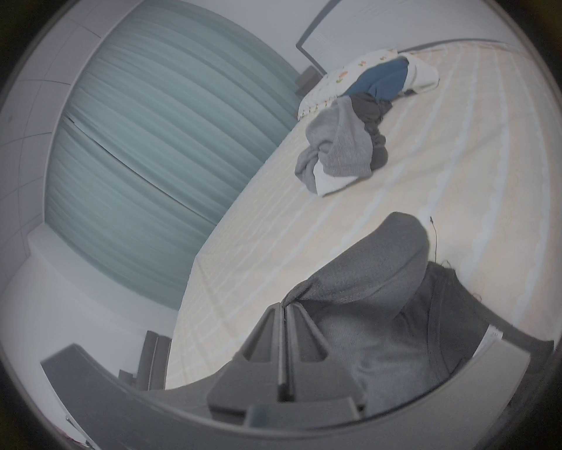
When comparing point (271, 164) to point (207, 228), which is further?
point (207, 228)

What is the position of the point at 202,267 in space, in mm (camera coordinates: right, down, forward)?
(-489, 265, 864)

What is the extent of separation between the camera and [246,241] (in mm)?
528

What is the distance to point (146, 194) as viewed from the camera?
1143mm

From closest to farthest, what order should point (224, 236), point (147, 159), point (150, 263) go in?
1. point (224, 236)
2. point (147, 159)
3. point (150, 263)

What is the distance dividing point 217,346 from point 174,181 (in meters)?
1.39

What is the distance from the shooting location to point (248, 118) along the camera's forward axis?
118.2 cm

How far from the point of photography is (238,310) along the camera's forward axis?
0.34 meters

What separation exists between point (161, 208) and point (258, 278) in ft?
4.82

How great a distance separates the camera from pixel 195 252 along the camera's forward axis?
1566mm

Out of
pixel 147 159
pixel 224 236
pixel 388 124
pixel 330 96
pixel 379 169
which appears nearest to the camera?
pixel 379 169

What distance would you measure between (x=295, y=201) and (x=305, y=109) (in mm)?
890

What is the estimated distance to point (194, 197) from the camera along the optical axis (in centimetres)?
131.3

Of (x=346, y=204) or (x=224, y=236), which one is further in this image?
(x=224, y=236)

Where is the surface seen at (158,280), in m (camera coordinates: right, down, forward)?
(-1.606, 0.727, 1.587)

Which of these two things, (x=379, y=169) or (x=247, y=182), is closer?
(x=379, y=169)

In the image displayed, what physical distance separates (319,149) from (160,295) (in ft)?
8.35

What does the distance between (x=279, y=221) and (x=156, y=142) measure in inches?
55.69

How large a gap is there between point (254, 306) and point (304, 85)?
5.238ft

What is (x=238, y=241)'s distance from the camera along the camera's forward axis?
0.59 meters

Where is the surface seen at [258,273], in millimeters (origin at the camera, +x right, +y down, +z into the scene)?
(-53, 118, 360)

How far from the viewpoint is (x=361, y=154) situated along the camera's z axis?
0.728 feet

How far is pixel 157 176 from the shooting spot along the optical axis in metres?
1.11
